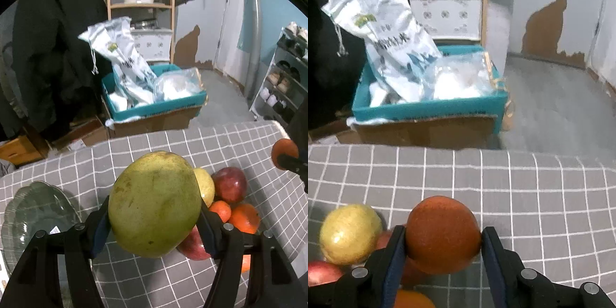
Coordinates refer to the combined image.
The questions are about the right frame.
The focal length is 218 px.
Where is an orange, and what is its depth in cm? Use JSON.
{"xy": [443, 234], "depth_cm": 9.9}
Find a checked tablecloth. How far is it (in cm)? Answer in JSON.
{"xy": [542, 197], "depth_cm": 28.4}
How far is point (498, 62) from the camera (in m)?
0.975
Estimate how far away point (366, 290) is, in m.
0.067
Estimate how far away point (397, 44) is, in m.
0.445
